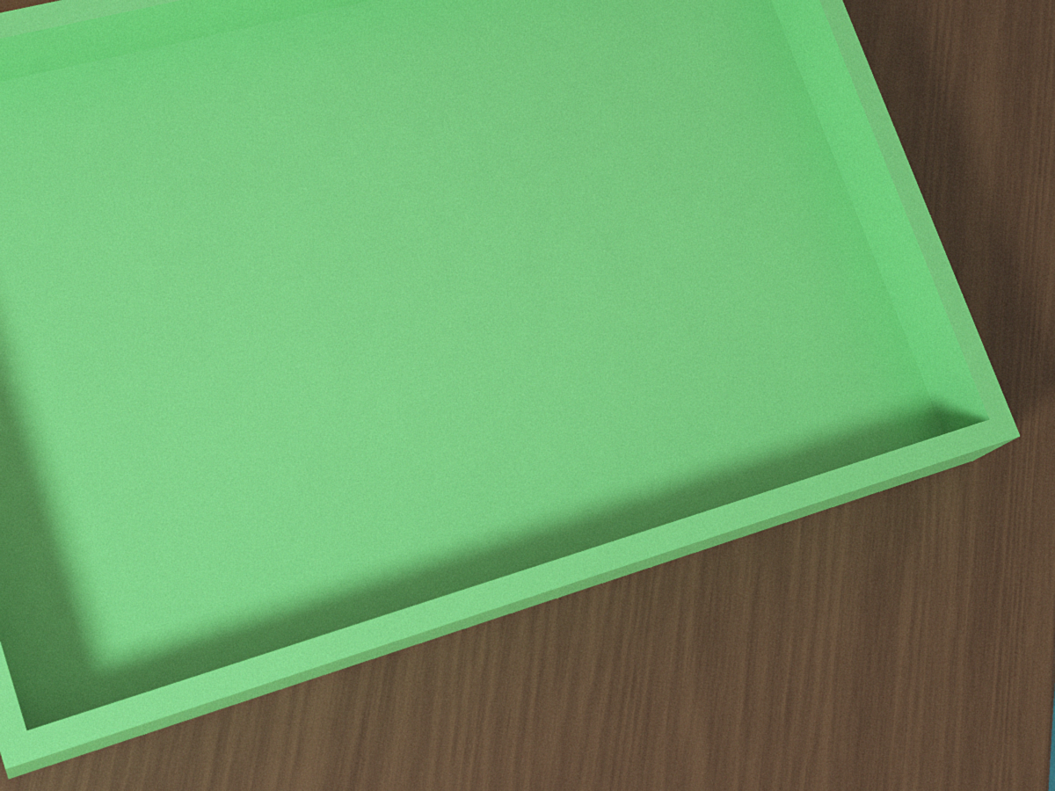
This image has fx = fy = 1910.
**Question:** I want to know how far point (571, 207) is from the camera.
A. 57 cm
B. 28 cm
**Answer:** A

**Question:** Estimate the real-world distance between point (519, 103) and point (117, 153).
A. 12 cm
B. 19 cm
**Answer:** A

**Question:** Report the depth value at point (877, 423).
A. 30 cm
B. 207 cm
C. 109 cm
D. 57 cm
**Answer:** D

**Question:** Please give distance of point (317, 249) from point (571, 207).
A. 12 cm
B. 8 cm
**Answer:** B

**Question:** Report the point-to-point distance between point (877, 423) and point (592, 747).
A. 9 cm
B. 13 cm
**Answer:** B

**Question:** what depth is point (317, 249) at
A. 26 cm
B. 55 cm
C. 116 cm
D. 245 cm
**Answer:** B

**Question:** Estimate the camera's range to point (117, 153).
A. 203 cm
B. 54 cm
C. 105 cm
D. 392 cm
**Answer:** B

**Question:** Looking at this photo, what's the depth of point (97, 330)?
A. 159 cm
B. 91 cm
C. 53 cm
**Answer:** C

